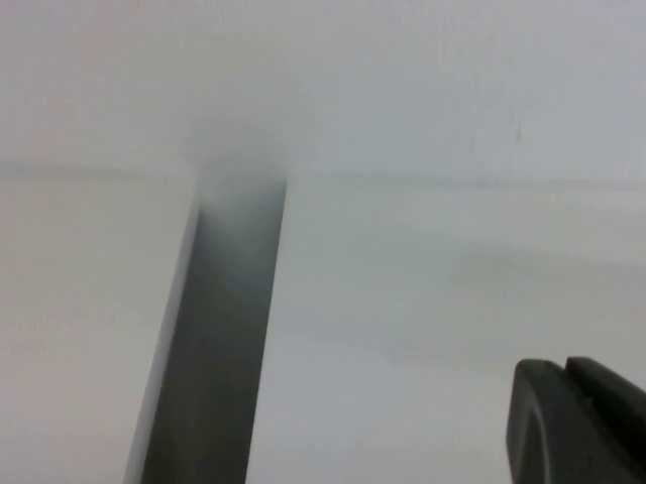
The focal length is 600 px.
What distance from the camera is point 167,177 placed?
21.17 inches

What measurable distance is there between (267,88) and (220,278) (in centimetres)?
21.1

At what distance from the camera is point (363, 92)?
1.663 ft

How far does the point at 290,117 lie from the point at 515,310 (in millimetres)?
252

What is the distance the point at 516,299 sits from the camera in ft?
1.34

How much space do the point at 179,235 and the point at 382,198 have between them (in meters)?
0.17

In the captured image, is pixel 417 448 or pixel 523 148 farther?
pixel 523 148

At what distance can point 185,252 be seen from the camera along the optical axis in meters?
0.47

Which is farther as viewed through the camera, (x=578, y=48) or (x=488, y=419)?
(x=578, y=48)

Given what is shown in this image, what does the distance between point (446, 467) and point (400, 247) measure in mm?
185

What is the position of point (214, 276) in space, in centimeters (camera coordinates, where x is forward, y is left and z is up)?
(62.2, 11.3, -3.3)

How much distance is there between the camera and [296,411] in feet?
1.08

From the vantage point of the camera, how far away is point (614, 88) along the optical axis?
1.608 ft

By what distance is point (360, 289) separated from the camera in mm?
414

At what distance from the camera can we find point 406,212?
49.3 cm

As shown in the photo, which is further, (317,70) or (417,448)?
(317,70)

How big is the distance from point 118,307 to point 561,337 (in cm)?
28.4

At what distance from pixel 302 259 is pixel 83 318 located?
5.95 inches

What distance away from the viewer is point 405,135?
0.53 m

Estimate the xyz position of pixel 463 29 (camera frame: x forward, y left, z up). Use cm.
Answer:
(47.3, -10.8, 16.7)

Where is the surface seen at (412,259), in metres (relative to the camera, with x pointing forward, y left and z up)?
(0.442, -0.064, -0.011)
